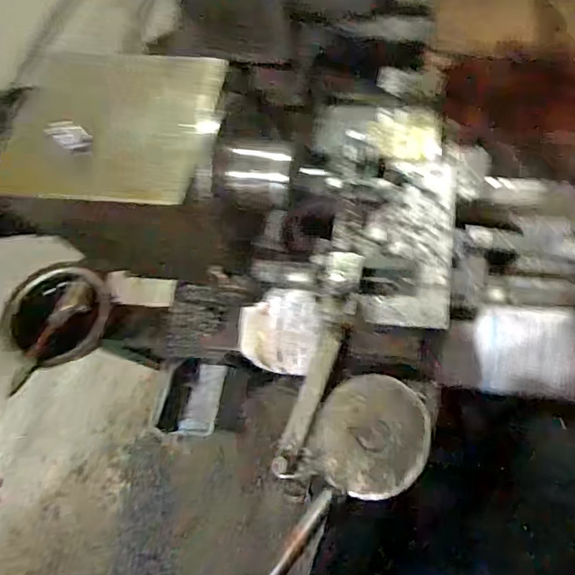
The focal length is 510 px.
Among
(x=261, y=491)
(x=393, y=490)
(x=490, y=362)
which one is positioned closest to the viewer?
(x=393, y=490)

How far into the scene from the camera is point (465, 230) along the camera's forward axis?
0.51 m

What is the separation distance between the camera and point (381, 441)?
17.79 inches

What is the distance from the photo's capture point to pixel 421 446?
44.2 cm

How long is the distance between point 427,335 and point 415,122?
25.8 cm

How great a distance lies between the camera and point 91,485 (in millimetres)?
1445

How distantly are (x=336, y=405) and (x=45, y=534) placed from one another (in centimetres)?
115.2

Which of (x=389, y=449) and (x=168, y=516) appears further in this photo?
(x=168, y=516)

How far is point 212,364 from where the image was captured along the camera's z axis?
760 mm

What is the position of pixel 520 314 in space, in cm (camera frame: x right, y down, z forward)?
(28.5, 3.5, 57.7)

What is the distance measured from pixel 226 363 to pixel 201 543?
769mm

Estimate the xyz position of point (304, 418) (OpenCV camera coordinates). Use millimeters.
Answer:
(21, 116, 479)

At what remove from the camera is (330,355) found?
48.1 cm

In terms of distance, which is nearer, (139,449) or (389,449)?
(389,449)

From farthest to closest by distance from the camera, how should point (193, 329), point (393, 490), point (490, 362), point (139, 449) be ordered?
point (139, 449)
point (193, 329)
point (490, 362)
point (393, 490)

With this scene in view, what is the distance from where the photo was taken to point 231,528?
136.3 centimetres

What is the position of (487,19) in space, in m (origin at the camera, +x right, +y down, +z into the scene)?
(0.237, -0.319, 0.537)

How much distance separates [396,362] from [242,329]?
0.886 ft

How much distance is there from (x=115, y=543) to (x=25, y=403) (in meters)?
0.42

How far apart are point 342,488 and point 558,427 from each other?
0.32 metres

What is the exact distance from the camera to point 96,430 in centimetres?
147.7

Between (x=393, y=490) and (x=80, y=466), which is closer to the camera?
(x=393, y=490)

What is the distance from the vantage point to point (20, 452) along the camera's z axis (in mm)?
1416
